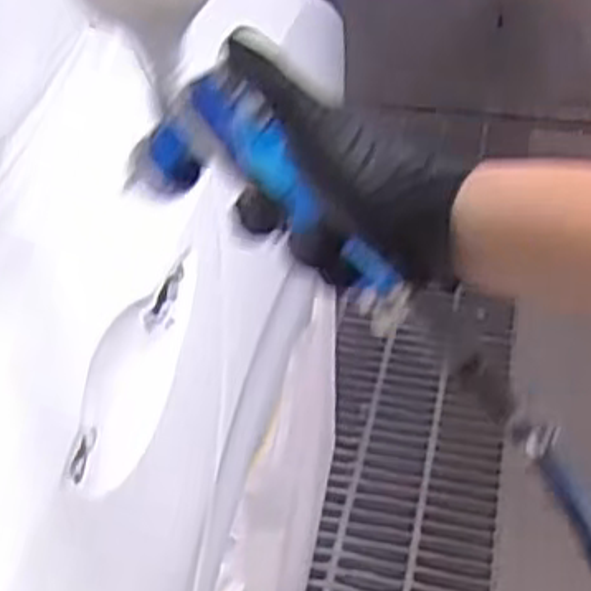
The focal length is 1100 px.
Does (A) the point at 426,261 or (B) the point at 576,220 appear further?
(A) the point at 426,261

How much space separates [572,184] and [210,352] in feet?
1.937

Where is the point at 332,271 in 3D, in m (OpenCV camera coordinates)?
(0.019, -0.013, 0.581)

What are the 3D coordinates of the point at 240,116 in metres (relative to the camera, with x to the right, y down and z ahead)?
(-0.028, -0.092, 0.561)

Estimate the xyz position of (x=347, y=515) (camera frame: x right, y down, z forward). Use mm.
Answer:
(90, 390, 2021)

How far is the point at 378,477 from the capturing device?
194.5 centimetres

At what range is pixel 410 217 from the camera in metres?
0.556

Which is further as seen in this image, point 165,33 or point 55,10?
point 55,10

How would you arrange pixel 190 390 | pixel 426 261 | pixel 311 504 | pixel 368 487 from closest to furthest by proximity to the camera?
pixel 426 261 → pixel 190 390 → pixel 311 504 → pixel 368 487

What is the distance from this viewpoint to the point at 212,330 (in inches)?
41.14

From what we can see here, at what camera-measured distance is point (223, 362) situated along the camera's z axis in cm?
107.7

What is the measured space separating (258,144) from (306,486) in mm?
1064

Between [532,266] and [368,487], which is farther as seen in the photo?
[368,487]

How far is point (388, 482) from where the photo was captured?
1960 millimetres

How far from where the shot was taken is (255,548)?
151.2 cm

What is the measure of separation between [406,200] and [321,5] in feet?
5.990

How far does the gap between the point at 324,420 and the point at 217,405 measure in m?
0.441

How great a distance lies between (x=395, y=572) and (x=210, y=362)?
1097 millimetres

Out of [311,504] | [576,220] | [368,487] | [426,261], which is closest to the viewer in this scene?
[576,220]

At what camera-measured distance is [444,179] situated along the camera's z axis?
53.4 cm

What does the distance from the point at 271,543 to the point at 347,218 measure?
1046 mm

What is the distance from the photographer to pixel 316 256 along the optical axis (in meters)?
0.608

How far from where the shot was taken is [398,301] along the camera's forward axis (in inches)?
22.28
